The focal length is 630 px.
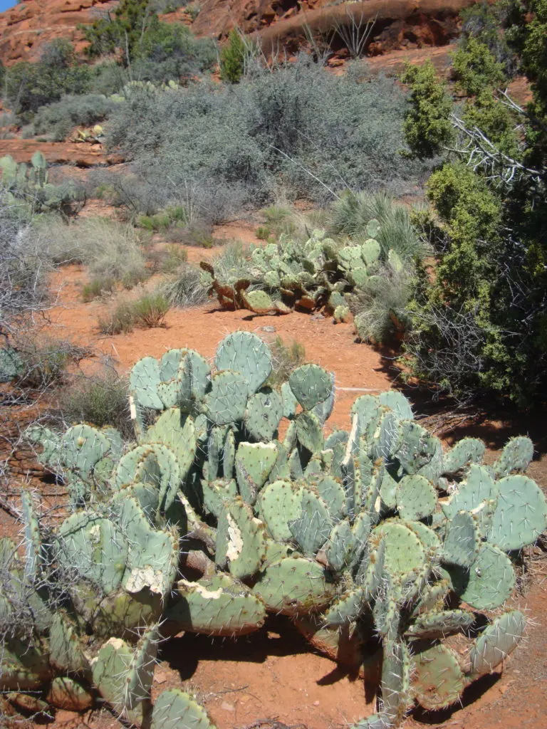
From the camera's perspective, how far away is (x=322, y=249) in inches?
314

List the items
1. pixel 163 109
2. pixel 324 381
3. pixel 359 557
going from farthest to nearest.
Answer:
pixel 163 109
pixel 324 381
pixel 359 557

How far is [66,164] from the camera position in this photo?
17844 millimetres

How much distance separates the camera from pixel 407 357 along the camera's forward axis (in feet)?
19.9

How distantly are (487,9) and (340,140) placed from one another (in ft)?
24.7

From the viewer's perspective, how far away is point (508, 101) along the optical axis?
562 centimetres

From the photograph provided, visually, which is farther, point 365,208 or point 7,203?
point 365,208

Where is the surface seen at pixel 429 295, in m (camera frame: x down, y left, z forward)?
(-0.62, -1.39, 5.61)

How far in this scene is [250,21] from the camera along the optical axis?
32.6m

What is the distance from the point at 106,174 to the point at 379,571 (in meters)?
13.9

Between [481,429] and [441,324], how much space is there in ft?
3.24

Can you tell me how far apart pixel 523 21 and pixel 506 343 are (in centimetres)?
287

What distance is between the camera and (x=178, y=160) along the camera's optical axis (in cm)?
1435

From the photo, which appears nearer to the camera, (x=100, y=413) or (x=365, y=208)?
(x=100, y=413)

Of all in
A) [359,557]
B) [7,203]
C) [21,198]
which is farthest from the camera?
[21,198]

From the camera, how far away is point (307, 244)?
27.0 feet

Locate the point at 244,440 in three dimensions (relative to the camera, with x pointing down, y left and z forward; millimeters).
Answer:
(434, 165, 3619)

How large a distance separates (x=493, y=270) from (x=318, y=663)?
350 centimetres

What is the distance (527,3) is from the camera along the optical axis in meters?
5.45

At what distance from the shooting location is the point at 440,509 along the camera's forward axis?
3527mm

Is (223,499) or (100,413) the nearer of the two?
(223,499)

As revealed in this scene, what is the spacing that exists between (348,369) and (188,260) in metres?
4.20

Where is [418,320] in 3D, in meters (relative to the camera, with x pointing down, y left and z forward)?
(-0.40, -1.29, 5.61)
